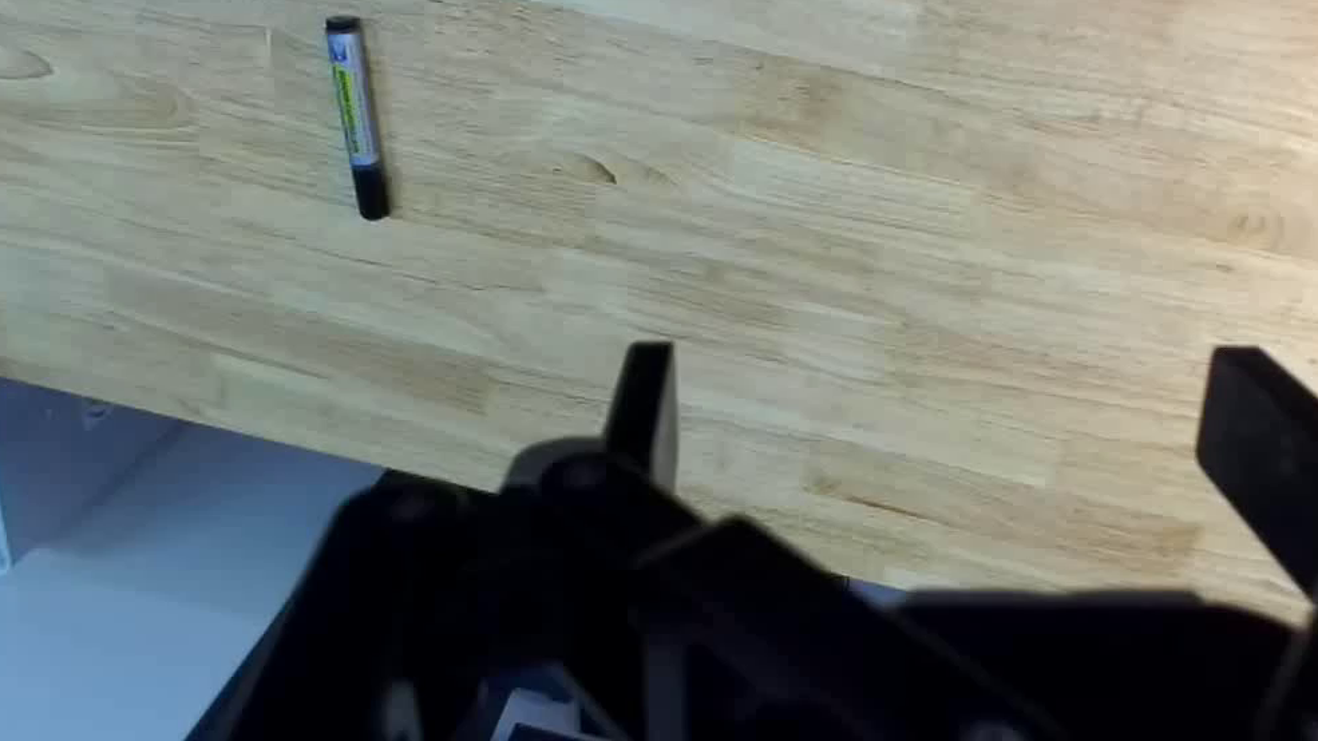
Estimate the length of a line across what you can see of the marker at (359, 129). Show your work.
Physical size ≈ 12.9 cm
Edge pixels: (340, 16), (375, 219)
Apparent size = √((375 − 340)² + (219 − 16)²) = 206 px
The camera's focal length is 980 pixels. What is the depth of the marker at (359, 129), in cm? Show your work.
Distance = focal length × physical size ÷ apparent size = 980 × 12.9 ÷ 206 = 61.4 cm
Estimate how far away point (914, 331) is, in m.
0.633
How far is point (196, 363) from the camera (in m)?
0.725
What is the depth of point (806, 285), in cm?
62.9
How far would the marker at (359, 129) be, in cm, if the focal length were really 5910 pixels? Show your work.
Distance = focal length × physical size ÷ apparent size = 5910 × 12.9 ÷ 206 = 370.1 cm
